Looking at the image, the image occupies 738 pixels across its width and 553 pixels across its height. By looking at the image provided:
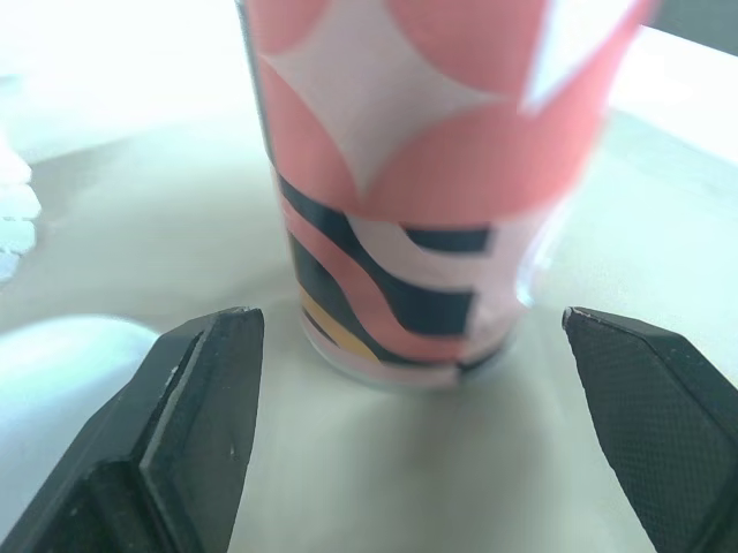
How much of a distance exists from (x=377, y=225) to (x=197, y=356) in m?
0.035

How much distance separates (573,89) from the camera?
0.201 feet

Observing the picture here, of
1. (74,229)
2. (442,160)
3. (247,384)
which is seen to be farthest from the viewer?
(74,229)

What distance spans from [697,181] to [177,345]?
18.5 cm

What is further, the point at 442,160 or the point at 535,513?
the point at 535,513

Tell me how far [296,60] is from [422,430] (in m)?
0.078

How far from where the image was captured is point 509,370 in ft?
0.358

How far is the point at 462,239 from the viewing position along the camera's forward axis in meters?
0.075

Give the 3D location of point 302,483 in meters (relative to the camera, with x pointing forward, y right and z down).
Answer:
(0.092, -0.014, 0.042)

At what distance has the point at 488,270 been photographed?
0.271ft

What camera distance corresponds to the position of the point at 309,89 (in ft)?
0.208

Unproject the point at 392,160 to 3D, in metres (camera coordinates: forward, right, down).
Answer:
(0.065, 0.003, -0.017)

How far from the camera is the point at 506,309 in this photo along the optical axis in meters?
0.094

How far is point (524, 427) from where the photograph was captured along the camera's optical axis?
9.9 cm

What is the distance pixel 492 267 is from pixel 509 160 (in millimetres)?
23

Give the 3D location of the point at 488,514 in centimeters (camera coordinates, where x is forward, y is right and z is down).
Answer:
(8.7, 2.3, 4.5)

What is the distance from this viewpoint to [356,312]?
0.296 feet

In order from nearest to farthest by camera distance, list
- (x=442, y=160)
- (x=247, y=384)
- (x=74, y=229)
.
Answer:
(x=442, y=160)
(x=247, y=384)
(x=74, y=229)

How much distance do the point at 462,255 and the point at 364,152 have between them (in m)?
0.025

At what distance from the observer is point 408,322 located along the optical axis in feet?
0.290

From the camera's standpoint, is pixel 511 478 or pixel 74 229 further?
pixel 74 229

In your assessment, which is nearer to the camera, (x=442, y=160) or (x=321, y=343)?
(x=442, y=160)

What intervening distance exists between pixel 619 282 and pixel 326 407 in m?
0.087
